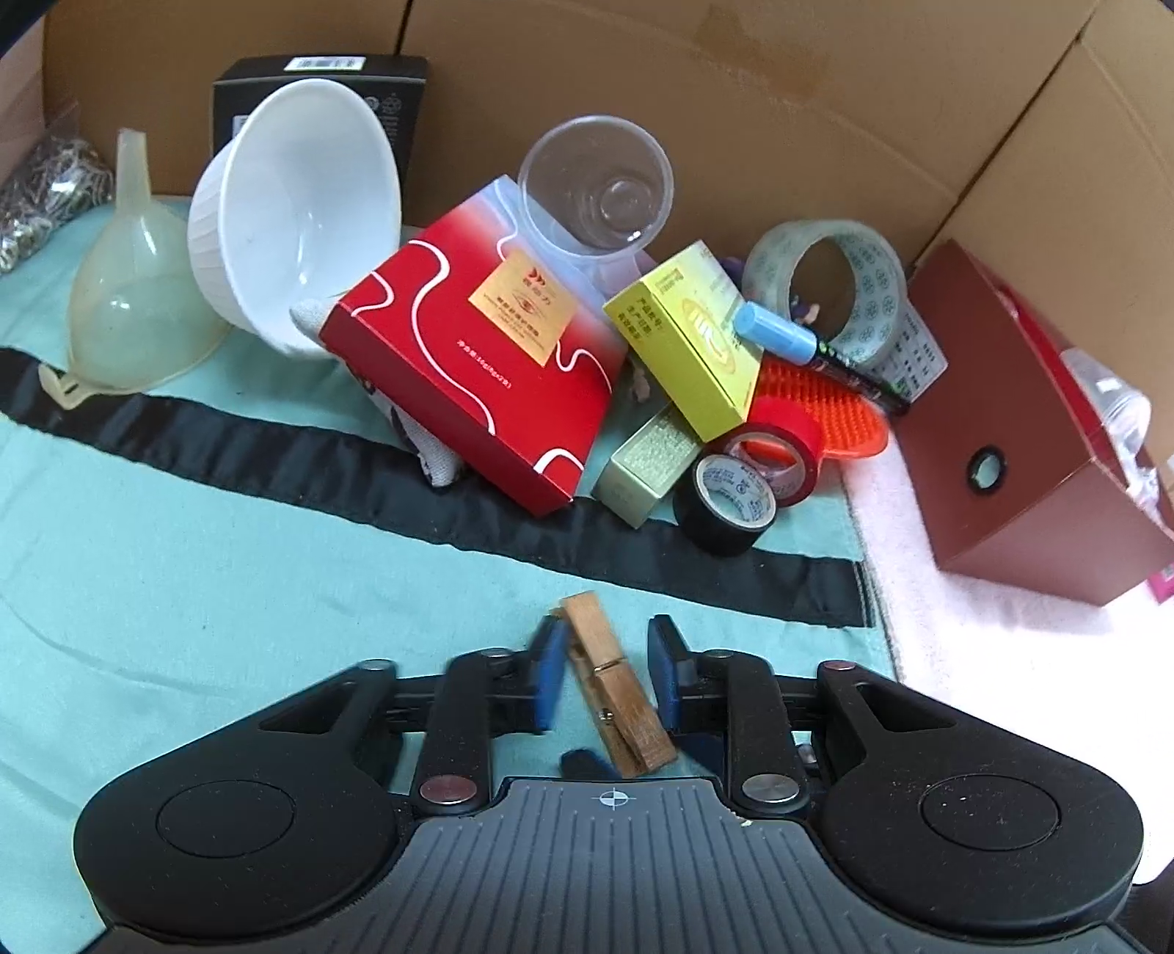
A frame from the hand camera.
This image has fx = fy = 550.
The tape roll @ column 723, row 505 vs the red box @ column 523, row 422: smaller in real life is the tape roll.
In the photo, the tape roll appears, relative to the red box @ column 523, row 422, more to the right.
